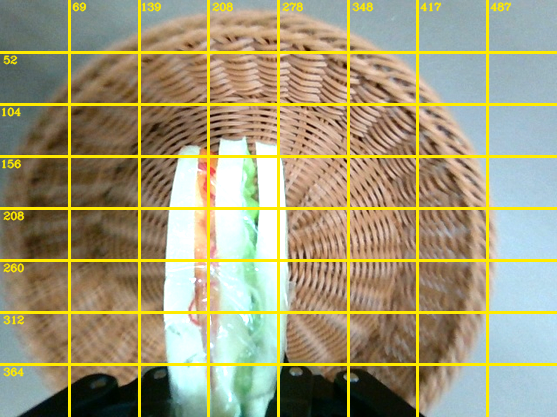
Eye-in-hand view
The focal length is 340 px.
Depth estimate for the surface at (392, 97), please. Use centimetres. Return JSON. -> {"result_cm": 18.4}
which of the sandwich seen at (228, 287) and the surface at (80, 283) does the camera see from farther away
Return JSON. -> {"result": "surface at (80, 283)"}
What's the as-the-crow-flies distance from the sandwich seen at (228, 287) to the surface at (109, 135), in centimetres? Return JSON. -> {"result_cm": 14.5}
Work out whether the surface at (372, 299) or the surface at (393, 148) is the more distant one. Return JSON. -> {"result": "surface at (372, 299)"}
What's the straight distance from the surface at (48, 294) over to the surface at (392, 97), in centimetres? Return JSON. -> {"result_cm": 24.3}
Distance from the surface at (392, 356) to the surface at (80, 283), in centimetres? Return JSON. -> {"result_cm": 22.5}
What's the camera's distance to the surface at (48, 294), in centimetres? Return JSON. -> {"result_cm": 21.7}
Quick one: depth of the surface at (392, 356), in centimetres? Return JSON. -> {"result_cm": 23.9}
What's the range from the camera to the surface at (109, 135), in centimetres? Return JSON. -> {"result_cm": 20.8}
